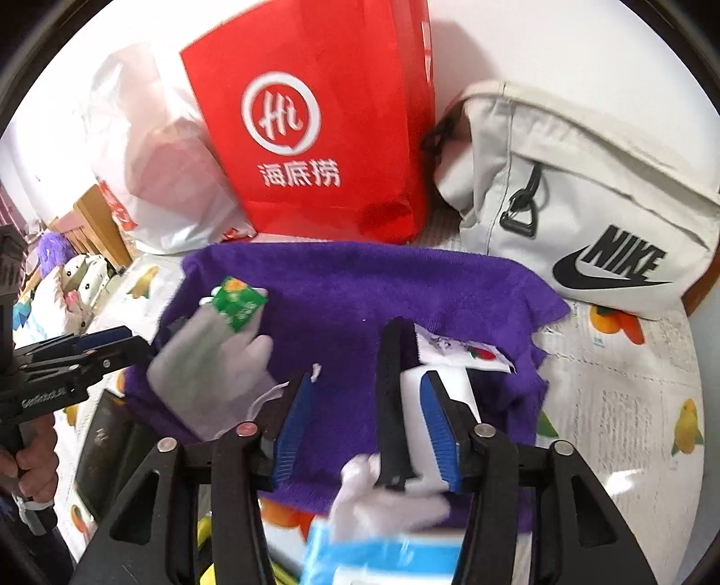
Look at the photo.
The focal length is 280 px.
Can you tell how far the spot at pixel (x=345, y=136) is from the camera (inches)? 7.8
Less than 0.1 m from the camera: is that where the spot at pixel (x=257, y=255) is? No.
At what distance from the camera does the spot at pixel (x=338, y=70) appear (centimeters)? 15.2
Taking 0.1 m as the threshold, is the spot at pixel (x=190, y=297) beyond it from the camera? Yes.
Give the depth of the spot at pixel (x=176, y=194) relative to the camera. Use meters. 0.266
